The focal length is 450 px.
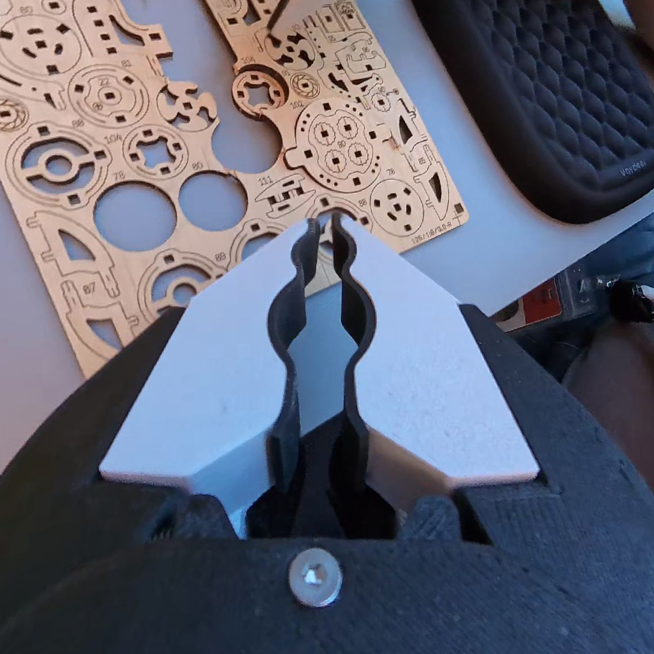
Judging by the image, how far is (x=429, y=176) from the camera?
0.199 metres

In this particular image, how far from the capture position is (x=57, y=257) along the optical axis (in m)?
0.141

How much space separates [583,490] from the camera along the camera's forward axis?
66mm

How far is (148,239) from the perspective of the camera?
15.4cm

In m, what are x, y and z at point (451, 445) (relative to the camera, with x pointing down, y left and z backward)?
(0.017, -0.019, -0.071)

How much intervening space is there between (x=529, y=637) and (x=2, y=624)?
56 millimetres

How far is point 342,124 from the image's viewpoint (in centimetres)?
18.1

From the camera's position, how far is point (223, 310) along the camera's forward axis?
0.095 m

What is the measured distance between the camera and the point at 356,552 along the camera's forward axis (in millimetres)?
57

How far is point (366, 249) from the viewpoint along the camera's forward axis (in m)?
0.112

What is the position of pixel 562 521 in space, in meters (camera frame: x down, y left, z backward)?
(0.024, -0.030, -0.063)

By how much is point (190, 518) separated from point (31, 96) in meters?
0.154

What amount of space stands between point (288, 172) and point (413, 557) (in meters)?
0.149

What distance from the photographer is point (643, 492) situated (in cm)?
6.6

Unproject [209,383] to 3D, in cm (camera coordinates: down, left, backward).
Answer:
(0.9, 2.0, -8.1)
